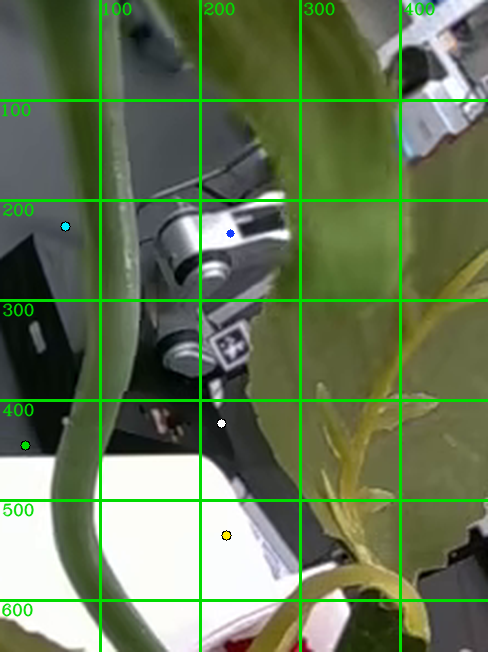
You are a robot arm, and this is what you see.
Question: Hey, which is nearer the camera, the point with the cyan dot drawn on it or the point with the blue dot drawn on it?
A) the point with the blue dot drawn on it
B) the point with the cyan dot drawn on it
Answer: A

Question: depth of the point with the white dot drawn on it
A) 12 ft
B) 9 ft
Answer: B

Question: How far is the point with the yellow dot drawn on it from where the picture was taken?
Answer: 3 ft

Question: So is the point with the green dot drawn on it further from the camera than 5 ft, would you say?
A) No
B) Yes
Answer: B

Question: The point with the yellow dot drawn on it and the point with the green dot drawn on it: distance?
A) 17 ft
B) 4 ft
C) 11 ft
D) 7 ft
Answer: B

